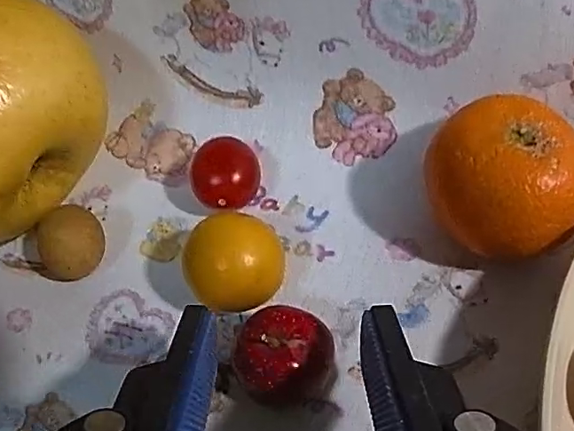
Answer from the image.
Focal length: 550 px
Q: If the picture loses rows of pixels from its bottom, does the partly hidden orange fruit at (507, 168) outlast the red fruit at (280, 360)?
a. no
b. yes
A: b
Q: Which side of the red fruit at (280, 360), right or left from the camera's view, is nearer to the partly hidden orange fruit at (507, 168) for a hand to reach in?
a. left
b. right
A: b
